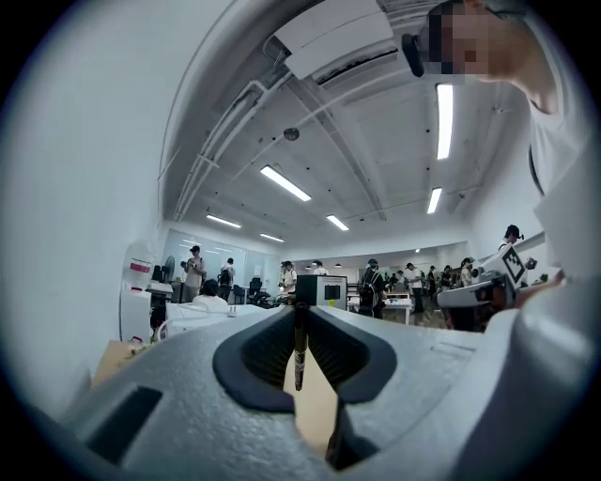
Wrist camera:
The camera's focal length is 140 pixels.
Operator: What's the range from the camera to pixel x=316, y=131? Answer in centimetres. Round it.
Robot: Looks like 225 centimetres.
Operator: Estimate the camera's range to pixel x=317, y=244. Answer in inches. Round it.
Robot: The depth is 246 inches.
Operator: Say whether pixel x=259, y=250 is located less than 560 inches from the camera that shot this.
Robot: yep
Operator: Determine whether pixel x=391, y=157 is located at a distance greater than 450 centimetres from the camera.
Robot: nope
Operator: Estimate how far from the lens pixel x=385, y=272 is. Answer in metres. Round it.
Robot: About 5.07 metres from the camera.
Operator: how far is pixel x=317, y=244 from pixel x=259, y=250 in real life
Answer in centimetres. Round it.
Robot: ~258 centimetres
